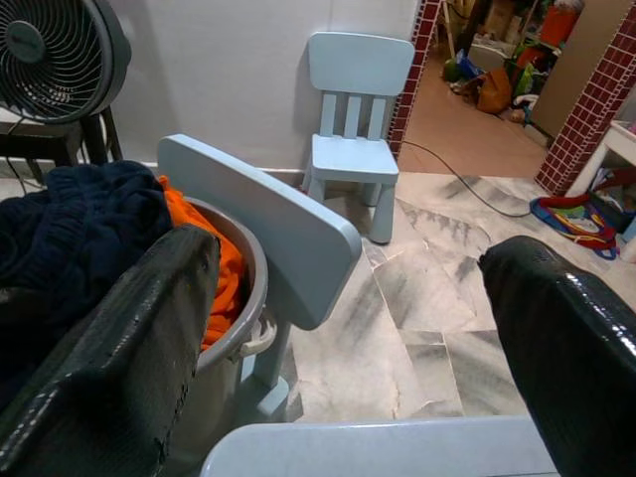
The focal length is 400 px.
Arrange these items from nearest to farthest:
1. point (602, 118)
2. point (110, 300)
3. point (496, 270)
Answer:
point (110, 300), point (496, 270), point (602, 118)

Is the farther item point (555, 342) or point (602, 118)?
point (602, 118)

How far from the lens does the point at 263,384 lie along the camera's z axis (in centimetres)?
75.4

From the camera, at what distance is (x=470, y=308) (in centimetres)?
135.1

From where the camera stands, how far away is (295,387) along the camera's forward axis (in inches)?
41.29

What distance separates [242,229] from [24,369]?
296 millimetres

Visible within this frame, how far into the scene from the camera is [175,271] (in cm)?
7.7

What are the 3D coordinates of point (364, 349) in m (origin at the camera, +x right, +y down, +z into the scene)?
(0.133, 0.328, 1.169)

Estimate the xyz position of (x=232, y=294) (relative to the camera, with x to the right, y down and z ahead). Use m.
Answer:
(-0.111, 0.077, 0.525)

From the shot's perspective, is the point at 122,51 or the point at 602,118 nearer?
the point at 122,51

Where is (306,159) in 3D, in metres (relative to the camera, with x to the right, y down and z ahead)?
(-0.047, -0.316, 1.705)

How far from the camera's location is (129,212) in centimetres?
41.5

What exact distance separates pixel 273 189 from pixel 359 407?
28.37 inches

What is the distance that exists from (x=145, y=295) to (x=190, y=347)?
0.02 m

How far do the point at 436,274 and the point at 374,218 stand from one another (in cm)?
30.2

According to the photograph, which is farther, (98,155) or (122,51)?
(98,155)

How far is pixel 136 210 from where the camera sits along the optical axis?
0.42m

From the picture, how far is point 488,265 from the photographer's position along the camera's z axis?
99 millimetres

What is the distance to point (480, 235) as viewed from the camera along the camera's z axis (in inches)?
66.07

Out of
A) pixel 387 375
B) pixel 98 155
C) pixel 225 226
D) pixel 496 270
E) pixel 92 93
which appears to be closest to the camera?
pixel 496 270

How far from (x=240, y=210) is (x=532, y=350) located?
0.52 metres

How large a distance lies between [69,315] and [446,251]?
4.604 ft

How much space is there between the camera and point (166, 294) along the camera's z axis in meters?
0.07
